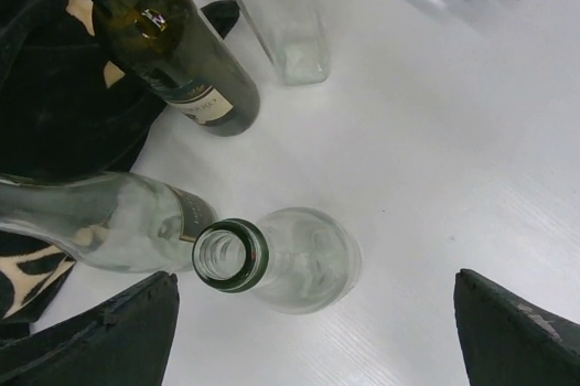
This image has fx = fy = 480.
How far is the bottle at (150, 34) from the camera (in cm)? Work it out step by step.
Physical span ~ 6.9 cm
Opposite edges: (115, 62), (193, 3)
Apparent span = sqrt((193 - 115)**2 + (62 - 3)**2) = 98 px
Distance = focal length * physical span / apparent span = 480 * 6.9 / 98 = 33.8 cm
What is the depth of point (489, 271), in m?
0.466
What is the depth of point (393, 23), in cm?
50.2
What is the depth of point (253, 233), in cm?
20.0
